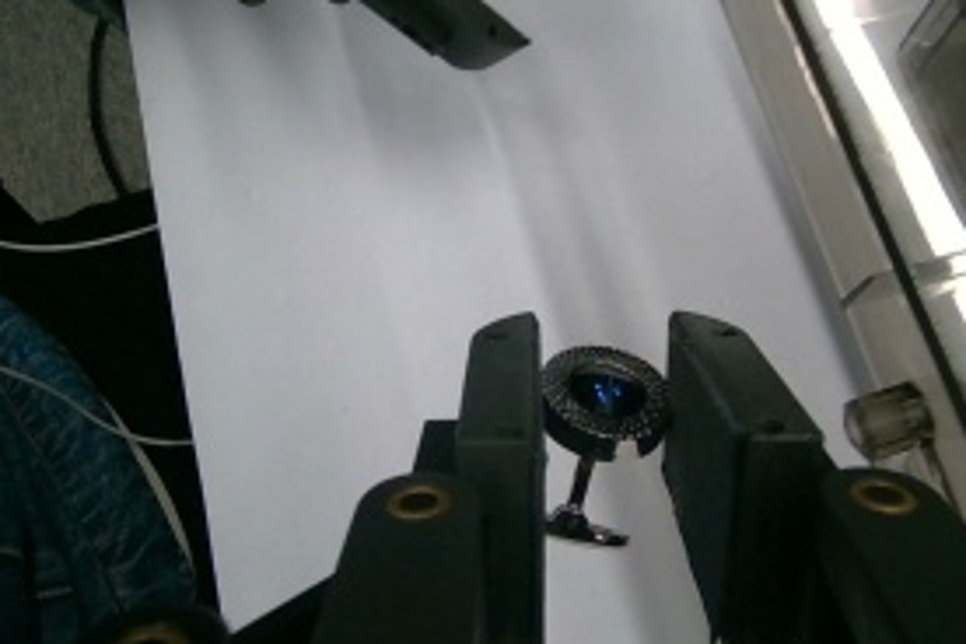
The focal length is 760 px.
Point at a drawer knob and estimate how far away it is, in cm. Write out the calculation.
Position in the image: (887, 421)
Edge pixels: (847, 435), (930, 409)
Apparent size = sqrt((930 - 847)^2 + (435 - 409)^2) = 87 px
True size ≈ 1.3 cm
Depth = focal length * true size / apparent size = 760 * 1.3 / 87 = 11.4 cm
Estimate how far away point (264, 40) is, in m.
0.24
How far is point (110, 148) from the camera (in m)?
1.01
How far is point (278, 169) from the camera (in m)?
0.23
